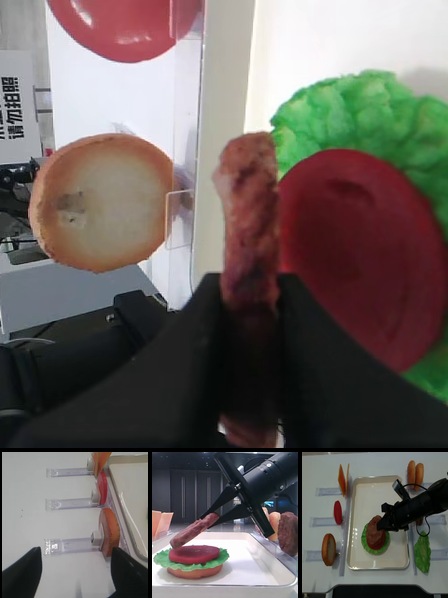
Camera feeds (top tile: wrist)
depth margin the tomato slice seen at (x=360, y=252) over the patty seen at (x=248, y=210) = 0.048 metres
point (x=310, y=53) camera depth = 0.198 metres
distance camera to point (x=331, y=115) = 0.163 metres
